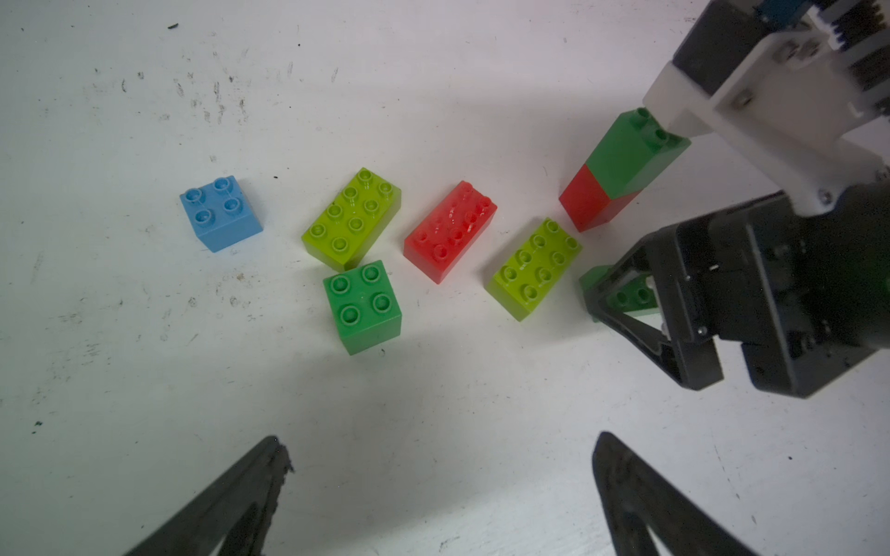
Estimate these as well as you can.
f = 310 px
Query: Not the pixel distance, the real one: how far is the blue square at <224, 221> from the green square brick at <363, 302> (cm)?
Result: 10.2 cm
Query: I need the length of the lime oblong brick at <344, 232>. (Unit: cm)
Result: 6.5 cm
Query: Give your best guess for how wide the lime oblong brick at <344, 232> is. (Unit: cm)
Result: 3.4 cm
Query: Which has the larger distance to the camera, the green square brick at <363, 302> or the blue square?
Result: the blue square
